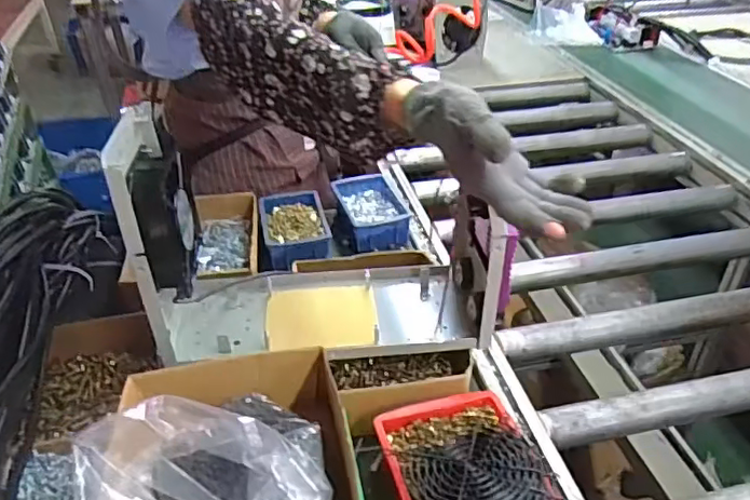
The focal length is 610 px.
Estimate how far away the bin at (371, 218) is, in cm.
96.3
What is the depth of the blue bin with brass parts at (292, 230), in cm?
92.5
